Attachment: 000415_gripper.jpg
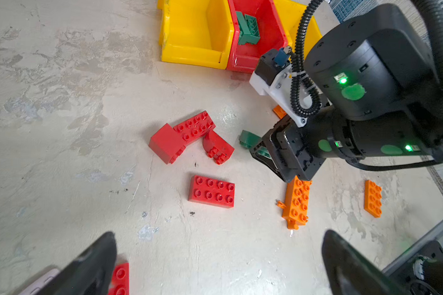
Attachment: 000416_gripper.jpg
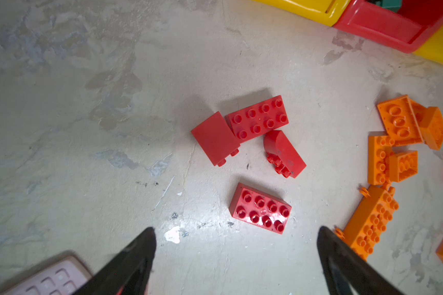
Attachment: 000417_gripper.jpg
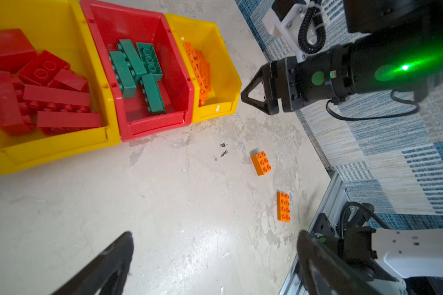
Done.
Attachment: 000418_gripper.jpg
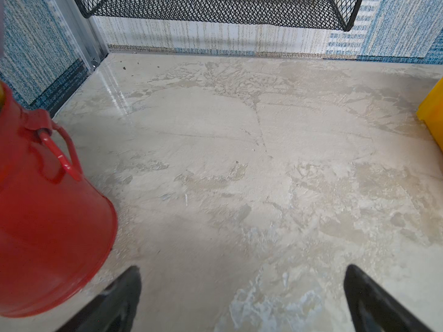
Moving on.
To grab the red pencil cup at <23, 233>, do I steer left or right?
left
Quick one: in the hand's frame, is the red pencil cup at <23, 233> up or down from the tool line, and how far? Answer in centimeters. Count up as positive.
0.8
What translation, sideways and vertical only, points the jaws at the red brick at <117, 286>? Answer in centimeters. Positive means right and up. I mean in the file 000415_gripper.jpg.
-10.4, -15.6
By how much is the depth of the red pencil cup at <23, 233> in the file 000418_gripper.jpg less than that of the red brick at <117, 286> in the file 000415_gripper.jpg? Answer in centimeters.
11.5
